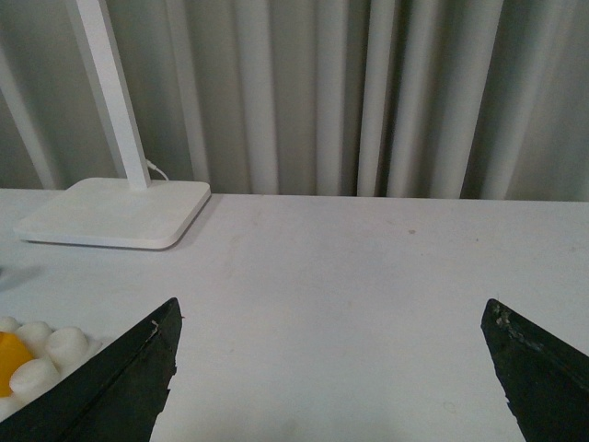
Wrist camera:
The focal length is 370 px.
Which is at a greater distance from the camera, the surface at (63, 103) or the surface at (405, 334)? the surface at (63, 103)
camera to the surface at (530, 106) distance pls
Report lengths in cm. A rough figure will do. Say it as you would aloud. forty-five centimetres
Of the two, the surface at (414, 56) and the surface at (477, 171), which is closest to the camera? the surface at (414, 56)
